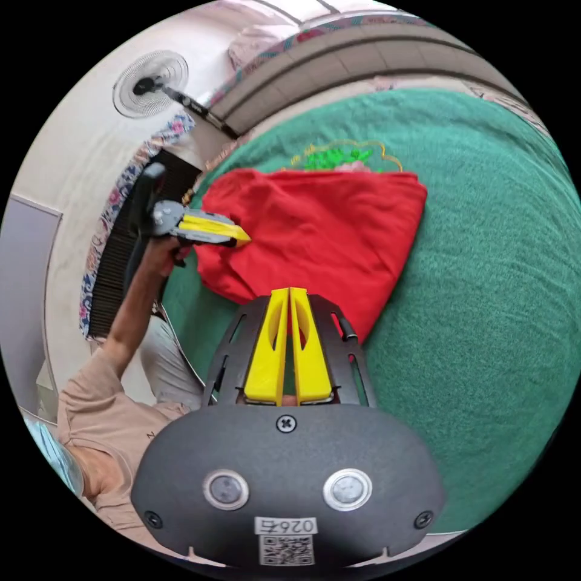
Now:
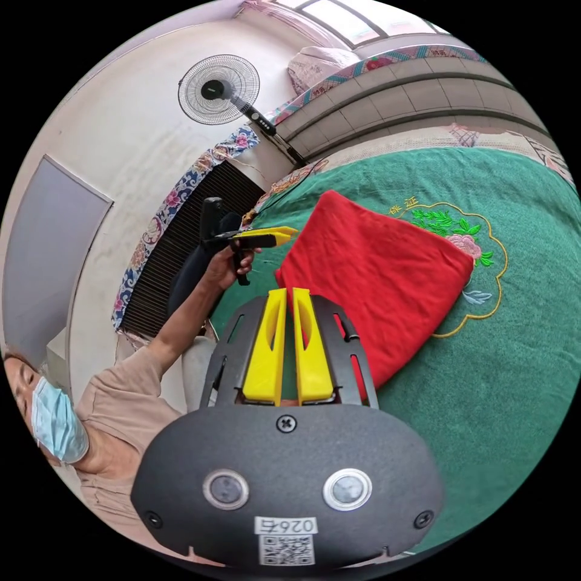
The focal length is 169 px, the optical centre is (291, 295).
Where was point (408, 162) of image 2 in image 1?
[315, 116]
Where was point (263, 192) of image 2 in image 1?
[200, 172]
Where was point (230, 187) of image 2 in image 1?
[168, 174]
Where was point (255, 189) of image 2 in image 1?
[192, 170]
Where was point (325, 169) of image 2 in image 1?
[251, 138]
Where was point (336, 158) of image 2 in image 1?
[262, 127]
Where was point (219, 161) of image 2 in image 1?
[155, 151]
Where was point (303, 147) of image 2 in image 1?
[239, 122]
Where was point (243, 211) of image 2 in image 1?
[182, 193]
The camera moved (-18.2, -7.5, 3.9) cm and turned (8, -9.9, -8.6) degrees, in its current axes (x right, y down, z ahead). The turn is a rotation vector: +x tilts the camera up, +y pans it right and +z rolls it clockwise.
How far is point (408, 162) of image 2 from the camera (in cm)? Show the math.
Match in image 1: (315, 116)
Lens distortion: too large to triangulate
Depth: about 42.5 cm
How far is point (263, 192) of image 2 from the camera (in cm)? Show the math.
Match in image 1: (200, 172)
Lens distortion: too large to triangulate
Depth: about 163.3 cm
